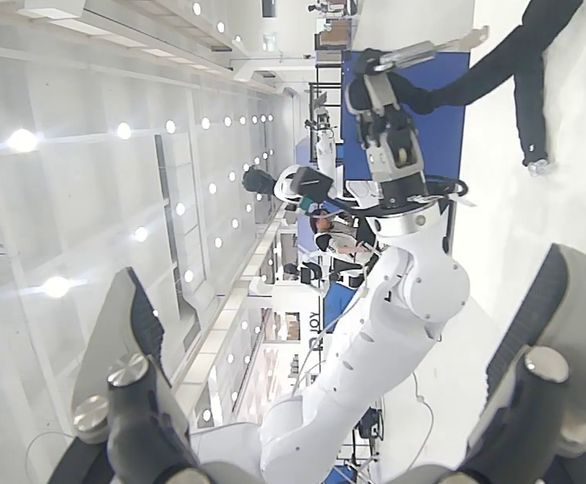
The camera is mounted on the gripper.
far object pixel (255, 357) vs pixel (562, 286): pixel (255, 357)
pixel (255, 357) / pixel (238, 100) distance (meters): 4.2
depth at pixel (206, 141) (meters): 6.3
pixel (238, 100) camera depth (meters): 6.5
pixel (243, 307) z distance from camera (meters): 6.0
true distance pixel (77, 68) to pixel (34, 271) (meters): 2.2
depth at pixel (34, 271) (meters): 3.7
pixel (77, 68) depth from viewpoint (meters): 4.1
